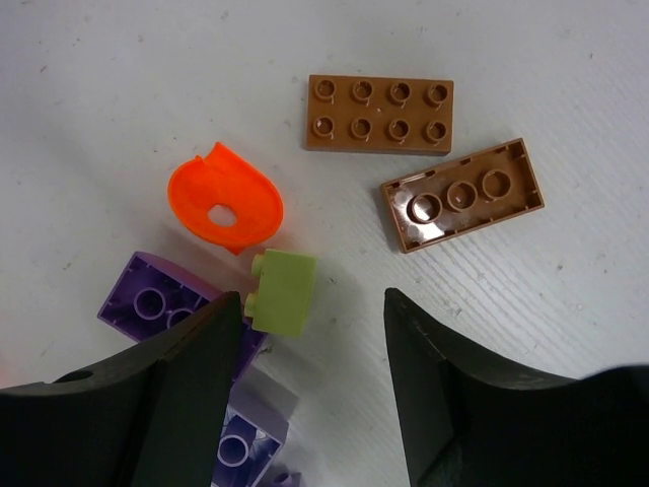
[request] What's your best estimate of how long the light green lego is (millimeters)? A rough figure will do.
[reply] 31 mm
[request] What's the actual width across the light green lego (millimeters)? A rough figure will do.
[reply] 21 mm
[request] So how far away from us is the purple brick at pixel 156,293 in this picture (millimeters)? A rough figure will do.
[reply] 166 mm
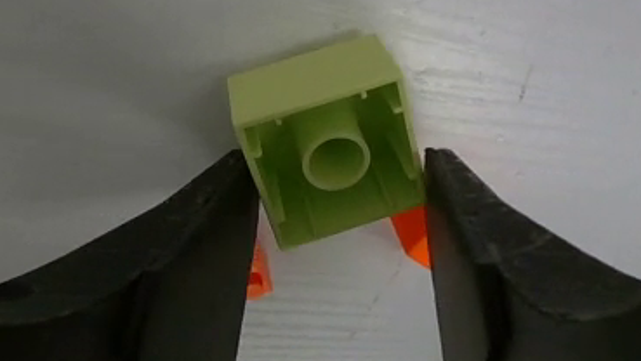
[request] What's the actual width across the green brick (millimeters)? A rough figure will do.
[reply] 31 mm
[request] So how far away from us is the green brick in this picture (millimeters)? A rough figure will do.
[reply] 130 mm
